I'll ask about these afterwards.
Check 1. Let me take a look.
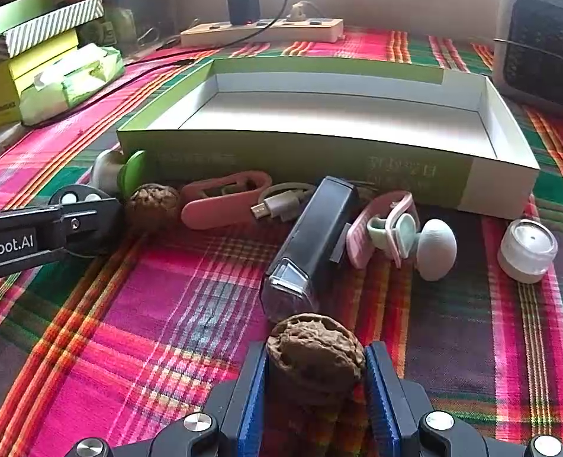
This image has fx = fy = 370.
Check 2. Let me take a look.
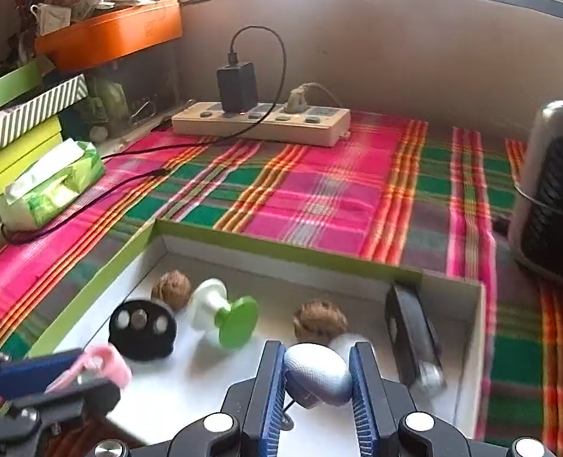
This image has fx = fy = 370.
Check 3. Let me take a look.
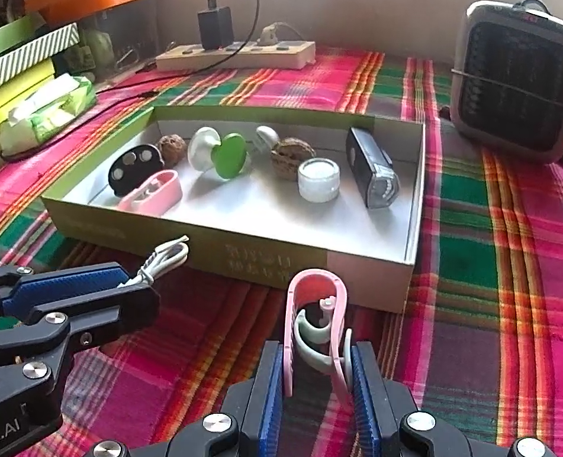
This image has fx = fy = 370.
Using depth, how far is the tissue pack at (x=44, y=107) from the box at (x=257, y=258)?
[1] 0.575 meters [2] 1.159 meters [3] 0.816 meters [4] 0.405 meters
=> 4
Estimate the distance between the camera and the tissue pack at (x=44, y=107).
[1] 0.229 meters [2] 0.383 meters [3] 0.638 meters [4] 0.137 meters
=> 2
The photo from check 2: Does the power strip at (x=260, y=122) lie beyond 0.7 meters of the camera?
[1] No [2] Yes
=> 1
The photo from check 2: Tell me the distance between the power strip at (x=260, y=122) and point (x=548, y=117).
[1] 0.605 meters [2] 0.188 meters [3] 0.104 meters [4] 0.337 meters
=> 4
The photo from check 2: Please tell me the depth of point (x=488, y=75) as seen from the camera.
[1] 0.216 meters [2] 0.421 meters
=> 2
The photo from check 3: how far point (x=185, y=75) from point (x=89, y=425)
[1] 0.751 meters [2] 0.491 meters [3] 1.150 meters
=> 2
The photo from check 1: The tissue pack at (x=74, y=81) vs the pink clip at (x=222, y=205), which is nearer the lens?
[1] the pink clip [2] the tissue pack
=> 1
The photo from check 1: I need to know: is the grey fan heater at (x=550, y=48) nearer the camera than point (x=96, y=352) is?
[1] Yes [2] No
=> 2
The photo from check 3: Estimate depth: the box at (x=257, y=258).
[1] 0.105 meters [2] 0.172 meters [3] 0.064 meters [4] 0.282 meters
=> 2
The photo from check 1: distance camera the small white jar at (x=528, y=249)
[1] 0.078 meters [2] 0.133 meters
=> 2
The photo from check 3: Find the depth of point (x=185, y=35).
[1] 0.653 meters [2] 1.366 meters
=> 1
